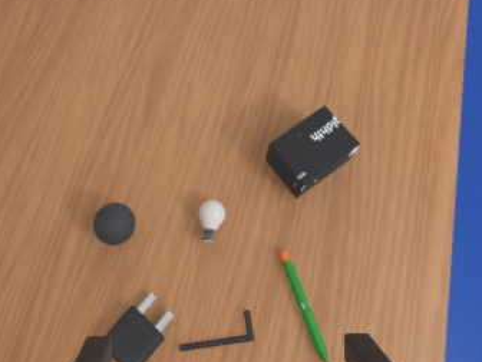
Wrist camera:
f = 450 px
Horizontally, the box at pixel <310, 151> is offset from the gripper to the right.
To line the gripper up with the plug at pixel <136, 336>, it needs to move 62 millimeters left.
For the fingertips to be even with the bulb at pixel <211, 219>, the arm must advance 268 millimeters.
